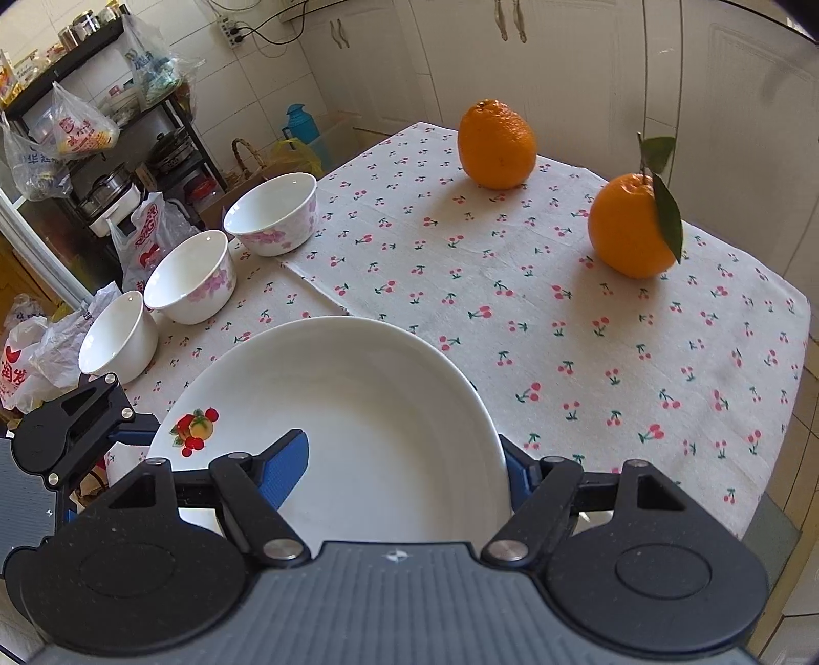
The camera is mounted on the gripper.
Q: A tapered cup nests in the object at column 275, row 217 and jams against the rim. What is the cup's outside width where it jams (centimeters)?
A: 10 cm
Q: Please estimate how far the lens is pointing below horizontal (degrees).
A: 52°
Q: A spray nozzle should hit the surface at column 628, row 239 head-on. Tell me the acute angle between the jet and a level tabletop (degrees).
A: 8°
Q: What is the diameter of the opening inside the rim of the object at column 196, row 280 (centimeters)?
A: 10 cm
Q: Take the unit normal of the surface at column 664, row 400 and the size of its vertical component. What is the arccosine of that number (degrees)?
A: 0°
